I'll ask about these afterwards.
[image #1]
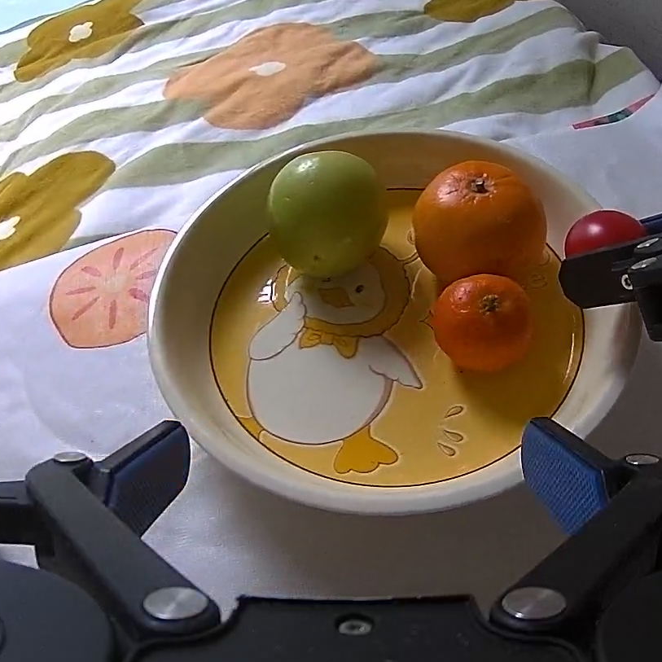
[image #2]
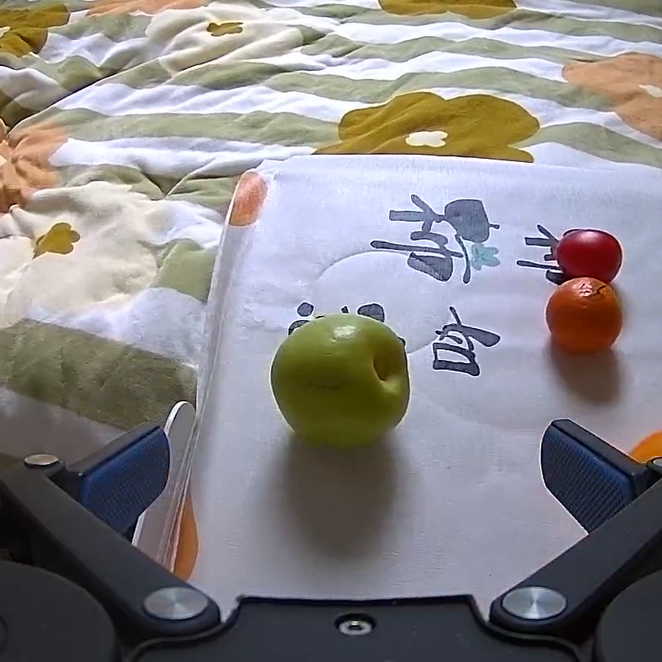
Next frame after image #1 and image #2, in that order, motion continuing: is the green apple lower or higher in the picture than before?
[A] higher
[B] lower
[B] lower
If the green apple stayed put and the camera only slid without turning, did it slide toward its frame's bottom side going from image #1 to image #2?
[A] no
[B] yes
[A] no
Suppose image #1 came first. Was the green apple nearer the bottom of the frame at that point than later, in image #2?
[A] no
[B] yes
[A] no
